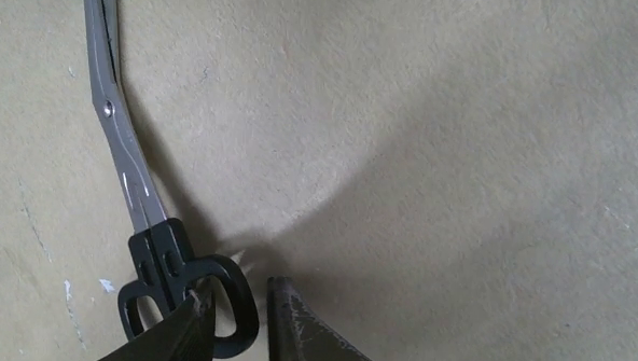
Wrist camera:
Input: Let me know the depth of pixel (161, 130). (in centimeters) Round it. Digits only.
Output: 15
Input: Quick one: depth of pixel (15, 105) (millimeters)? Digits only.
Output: 171
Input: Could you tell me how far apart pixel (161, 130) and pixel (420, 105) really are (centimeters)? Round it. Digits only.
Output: 8
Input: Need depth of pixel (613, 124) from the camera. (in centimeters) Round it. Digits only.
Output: 12
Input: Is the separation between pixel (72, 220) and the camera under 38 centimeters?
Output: yes
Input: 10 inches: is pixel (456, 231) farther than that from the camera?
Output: no
